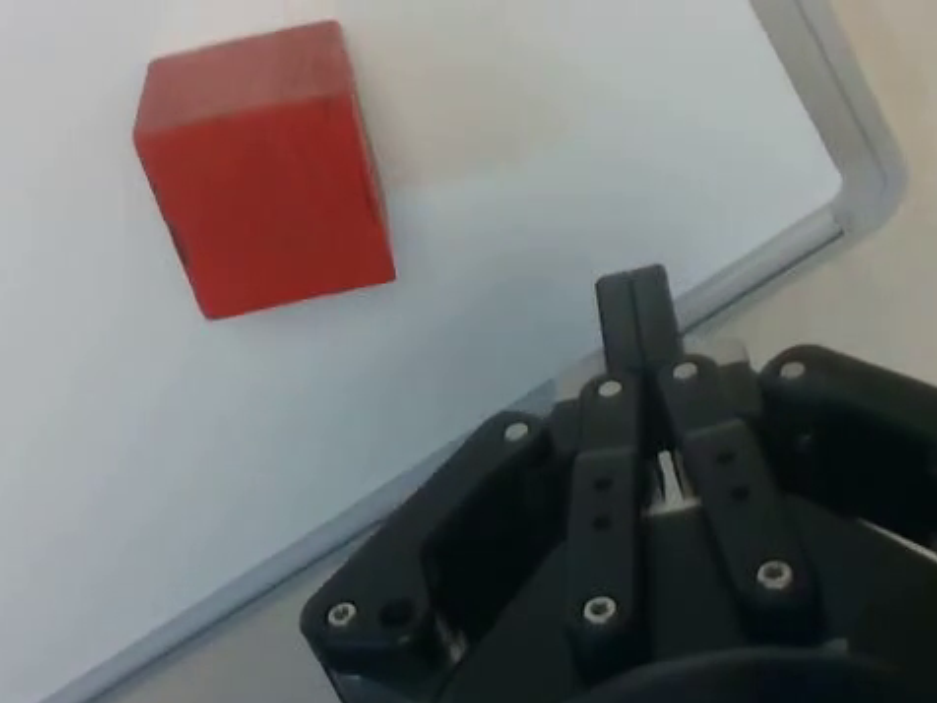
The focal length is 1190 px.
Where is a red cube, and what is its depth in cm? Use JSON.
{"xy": [264, 166], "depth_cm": 27.3}
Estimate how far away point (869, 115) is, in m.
0.338
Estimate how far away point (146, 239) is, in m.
0.335
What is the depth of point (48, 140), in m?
0.314
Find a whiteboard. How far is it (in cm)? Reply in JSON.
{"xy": [46, 534], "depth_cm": 39.6}
